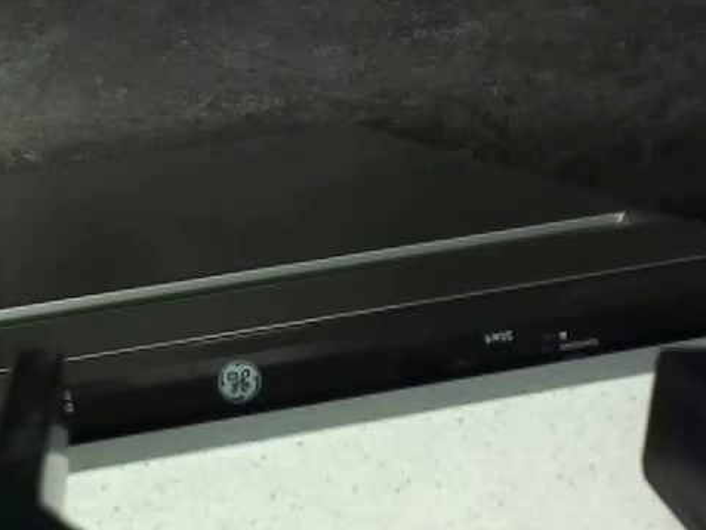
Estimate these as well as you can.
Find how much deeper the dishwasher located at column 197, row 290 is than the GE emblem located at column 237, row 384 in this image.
9.7 centimeters

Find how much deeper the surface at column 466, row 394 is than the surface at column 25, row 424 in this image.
37.8 centimeters

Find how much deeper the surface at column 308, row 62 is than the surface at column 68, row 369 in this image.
90.9 centimeters

